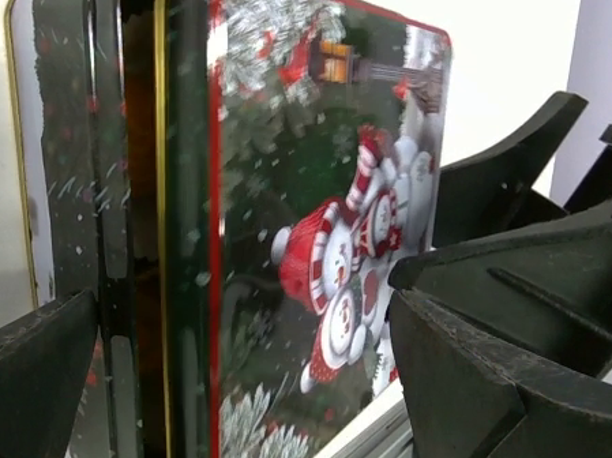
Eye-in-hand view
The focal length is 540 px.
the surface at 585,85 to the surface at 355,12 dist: 0.644 meters.
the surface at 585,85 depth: 0.706 meters.
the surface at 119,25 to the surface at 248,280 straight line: 0.072 meters.
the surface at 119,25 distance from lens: 0.122 meters.
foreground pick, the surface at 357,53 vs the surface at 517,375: The surface at 517,375.
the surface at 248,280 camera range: 0.147 meters.
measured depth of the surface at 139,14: 0.125 meters.
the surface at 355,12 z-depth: 0.169 meters.
